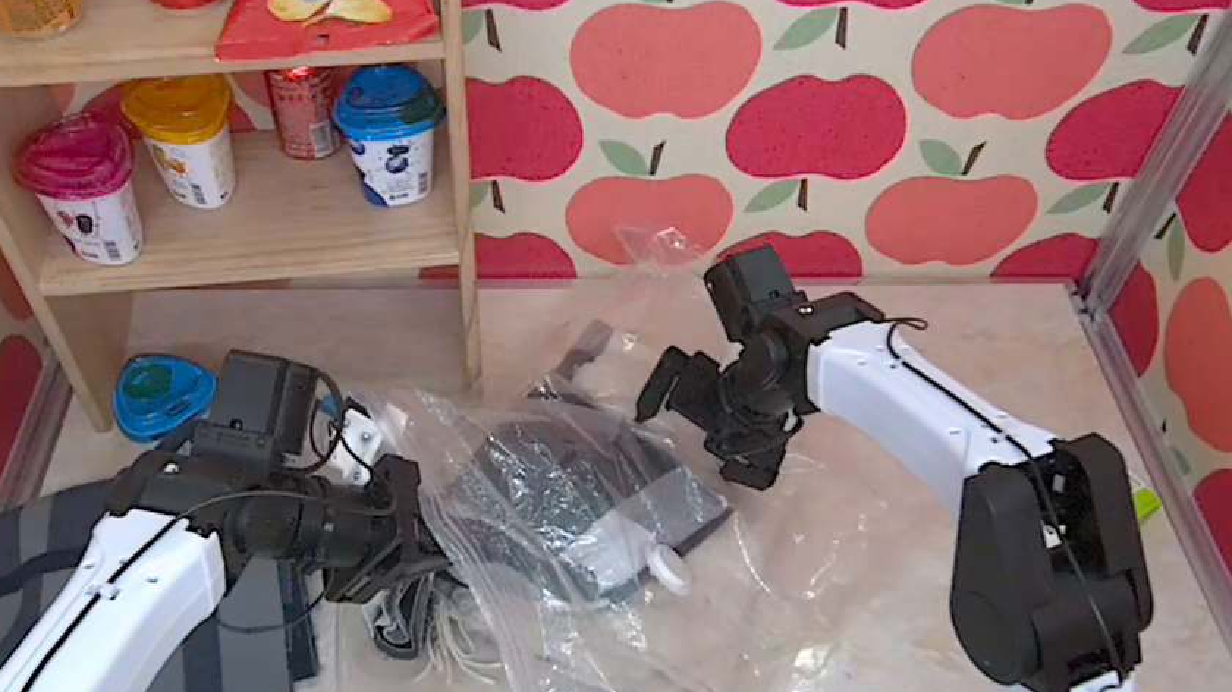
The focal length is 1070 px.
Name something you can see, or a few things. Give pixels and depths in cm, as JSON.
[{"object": "small red can", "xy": [301, 97], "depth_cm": 98.1}, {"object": "wooden two-tier shelf", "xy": [119, 157], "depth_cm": 89.6}, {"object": "blue lid cup on shelf", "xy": [387, 118], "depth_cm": 93.9}, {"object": "yellow lid cup", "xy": [182, 120], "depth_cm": 92.7}, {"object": "pink lid cup", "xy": [78, 169], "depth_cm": 88.2}]
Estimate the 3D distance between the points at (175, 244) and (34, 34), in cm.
23.1
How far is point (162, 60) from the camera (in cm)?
78.5
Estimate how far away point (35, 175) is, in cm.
88.4
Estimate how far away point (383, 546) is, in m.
0.698
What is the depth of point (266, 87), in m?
0.984
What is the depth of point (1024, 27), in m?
1.031
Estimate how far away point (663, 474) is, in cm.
95.0
